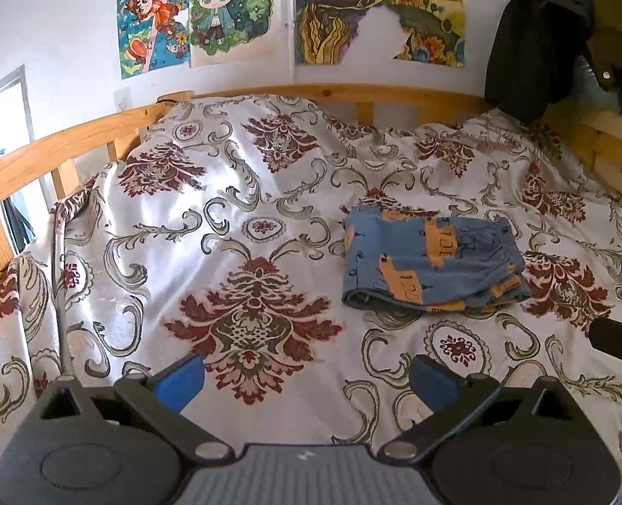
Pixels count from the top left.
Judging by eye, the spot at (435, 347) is 26.4 cm from the camera.
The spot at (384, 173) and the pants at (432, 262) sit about 29.4 cm from each other.
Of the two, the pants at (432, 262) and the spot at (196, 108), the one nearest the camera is the pants at (432, 262).
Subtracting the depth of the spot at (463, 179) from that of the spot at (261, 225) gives -15.7 cm.
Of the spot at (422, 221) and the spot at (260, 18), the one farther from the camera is the spot at (260, 18).
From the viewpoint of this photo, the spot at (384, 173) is 58.3 cm away.
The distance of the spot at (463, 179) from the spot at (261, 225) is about 43.4 cm.
